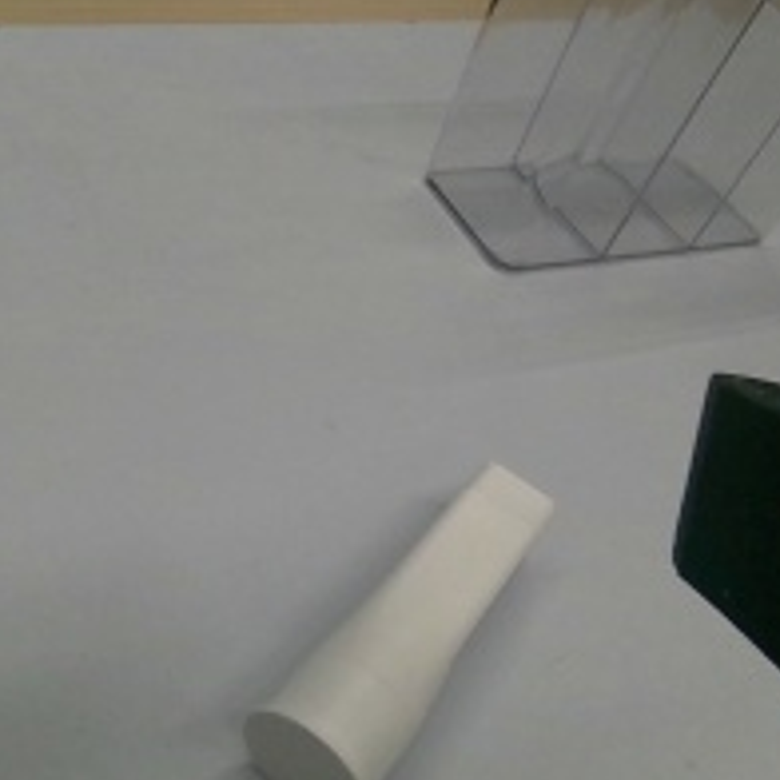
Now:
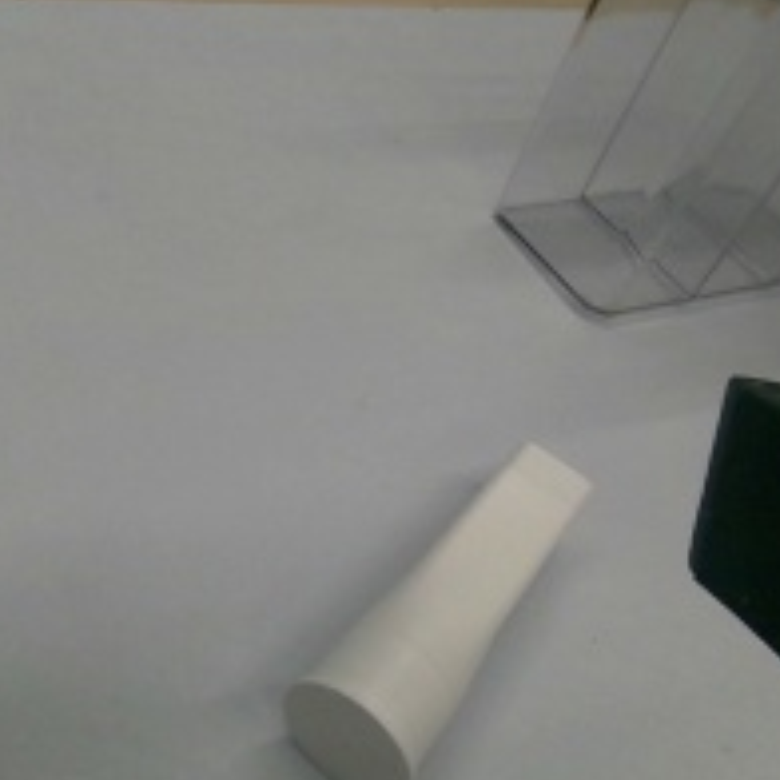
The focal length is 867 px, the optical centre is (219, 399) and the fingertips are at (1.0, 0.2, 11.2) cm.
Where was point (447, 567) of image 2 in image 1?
[406, 593]
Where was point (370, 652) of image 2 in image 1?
[328, 680]
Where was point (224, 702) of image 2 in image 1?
[189, 728]
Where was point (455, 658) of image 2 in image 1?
[414, 683]
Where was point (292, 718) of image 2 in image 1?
[253, 745]
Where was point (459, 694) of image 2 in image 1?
[418, 718]
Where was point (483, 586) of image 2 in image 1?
[442, 610]
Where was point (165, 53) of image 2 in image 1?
[140, 77]
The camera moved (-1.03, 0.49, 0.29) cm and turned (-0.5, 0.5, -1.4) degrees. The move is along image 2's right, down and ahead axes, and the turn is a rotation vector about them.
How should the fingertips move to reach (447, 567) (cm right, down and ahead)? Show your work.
Same point in image 1: (406, 593)
Lens distortion: small
With the camera's turn undone = (406, 593) rotated by (0.5, -0.5, 1.4) degrees = (393, 589)
Disparity in x = 393 − 447 = -54 px
Pixels from centre = 393 − 219 = 174 px
Depth = (focal length × move right − pixels from centre × move ahead) / disparity = (867 × (-1.03) − 174 × 0.29) / (-54) = (-893.01 − 50.46) / (-54) = -943.47 / (-54) = 17.5 cm
Right of the camera = (x − centre x) × depth / focal length = (447 − 219) × 17.5 / 867 = 4.6 cm
Down from the camera = (y − centre y) × depth / focal length = (567 − 399) × 17.5 / 867 = 3.4 cm
Offset = (right, down, depth) − fingertips = (4.6, 3.4, 17.5) − (1.0, 0.2, 11.2) = (3.6, 3.2, 6.3) cm
Would the fingertips close on that exact spot? no
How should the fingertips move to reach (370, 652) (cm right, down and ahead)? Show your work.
Same point in image 1: (328, 680)
Lens distortion: small
With the camera's turn undone = (328, 680) rotated by (0.5, -0.5, 1.4) degrees = (313, 674)
Disparity in x = 313 − 370 = -57 px
Pixels from centre = 313 − 219 = 94 px
Depth = (focal length × move right − pixels from centre × move ahead) / disparity = (867 × (-1.03) − 94 × 0.29) / (-57) = (-893.01 − 27.26) / (-57) = -920.27 / (-57) = 16.1 cm
Right of the camera = (x − centre x) × depth / focal length = (370 − 219) × 16.1 / 867 = 2.8 cm
Down from the camera = (y − centre y) × depth / focal length = (652 − 399) × 16.1 / 867 = 4.7 cm
Offset = (right, down, depth) − fingertips = (2.8, 4.7, 16.1) − (1.0, 0.2, 11.2) = (1.8, 4.5, 4.9) cm
Would the fingertips close on that exact spot? no
